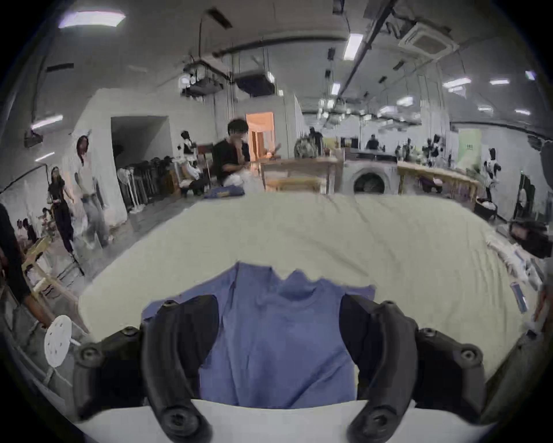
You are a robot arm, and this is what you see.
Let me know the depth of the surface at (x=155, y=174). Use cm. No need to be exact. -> I'd estimate 374 centimeters.
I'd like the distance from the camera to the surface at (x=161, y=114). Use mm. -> 3219 millimeters or so.
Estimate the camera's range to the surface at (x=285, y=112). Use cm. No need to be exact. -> The camera is 544 centimeters from the surface at (x=285, y=112).
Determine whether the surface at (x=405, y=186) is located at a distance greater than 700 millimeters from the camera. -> Yes.
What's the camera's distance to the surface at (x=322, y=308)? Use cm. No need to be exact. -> 30 centimeters, roughly.
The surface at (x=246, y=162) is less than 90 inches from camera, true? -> Yes.
